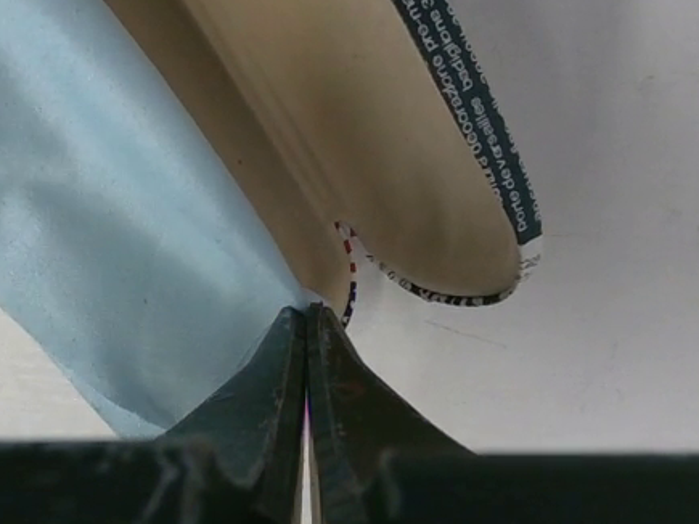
What's the depth of the point at <179, 74> in this frame? Round it.
Maybe 0.15 metres.
Estimate how far the point at <179, 74> lies from the point at <89, 198> in the physical scene. Round it.
Approximately 0.03 metres.
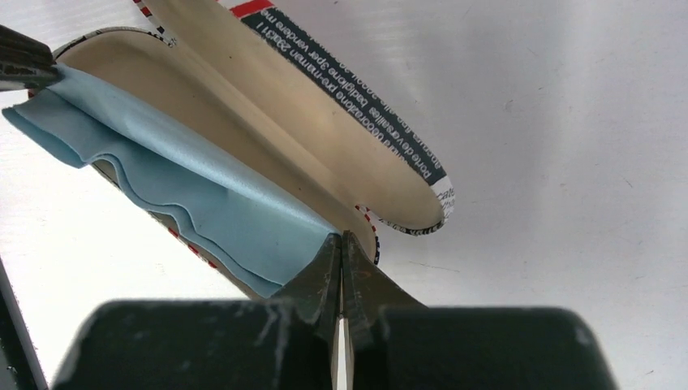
What's the depth of the point at <590, 50> in this frame? Round it.
Maybe 0.13 metres.
Estimate how far the point at <590, 50> lies from the point at <535, 301> in the physical scene. Round it.
Approximately 0.11 metres.
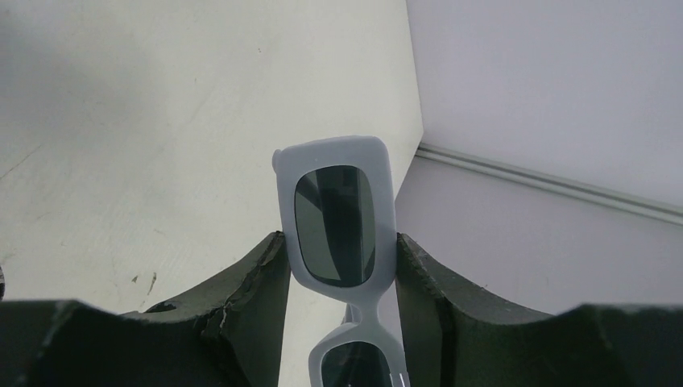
What's the depth of the point at <252, 98> in this frame? Round it.
Maybe 0.30 metres.
Estimate how far the point at <391, 243> lies from the point at <302, 97> in the physical scene. Round it.
Approximately 0.27 metres.
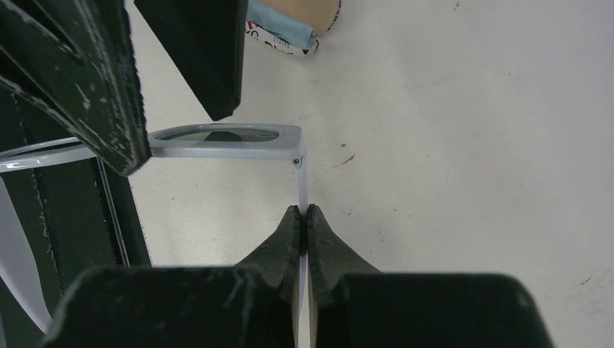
What's the depth of the point at <405, 189> in this frame? Round it.
Maybe 0.33 metres.
Estimate how far the point at <421, 119> lies from the point at <361, 32> in the physical scene. Round it.
Approximately 0.12 metres.
